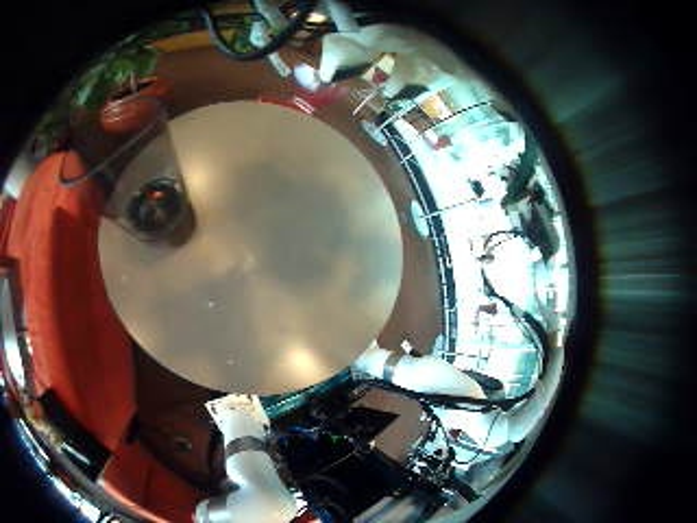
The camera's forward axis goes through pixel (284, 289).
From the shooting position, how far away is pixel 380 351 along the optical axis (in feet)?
1.480

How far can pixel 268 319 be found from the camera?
344 mm

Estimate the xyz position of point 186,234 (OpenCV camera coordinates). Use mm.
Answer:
(-198, -113, 289)

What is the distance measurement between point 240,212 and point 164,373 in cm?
109.9

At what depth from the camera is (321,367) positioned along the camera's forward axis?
0.385m

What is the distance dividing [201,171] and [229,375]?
0.463 meters

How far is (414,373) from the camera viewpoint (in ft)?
0.974

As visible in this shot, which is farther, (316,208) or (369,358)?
(369,358)

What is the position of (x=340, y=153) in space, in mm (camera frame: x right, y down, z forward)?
(198, -477, 443)

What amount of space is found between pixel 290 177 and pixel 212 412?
25.66 inches

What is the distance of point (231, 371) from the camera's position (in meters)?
0.312

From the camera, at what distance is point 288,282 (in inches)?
14.30

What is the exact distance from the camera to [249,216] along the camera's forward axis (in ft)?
1.104

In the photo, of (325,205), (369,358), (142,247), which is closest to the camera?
(142,247)

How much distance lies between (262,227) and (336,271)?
214 mm

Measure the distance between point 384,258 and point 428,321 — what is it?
7.739ft

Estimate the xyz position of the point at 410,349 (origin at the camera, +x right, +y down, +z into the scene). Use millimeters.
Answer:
(1577, 746, 1641)

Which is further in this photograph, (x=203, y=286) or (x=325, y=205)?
(x=325, y=205)

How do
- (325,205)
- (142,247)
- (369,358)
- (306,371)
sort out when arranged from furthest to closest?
(369,358)
(325,205)
(306,371)
(142,247)

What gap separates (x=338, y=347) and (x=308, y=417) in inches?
10.51

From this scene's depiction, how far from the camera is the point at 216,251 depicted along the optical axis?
1.022 ft

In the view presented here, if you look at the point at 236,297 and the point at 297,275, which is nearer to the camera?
the point at 236,297

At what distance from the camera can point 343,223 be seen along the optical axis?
42.8 cm
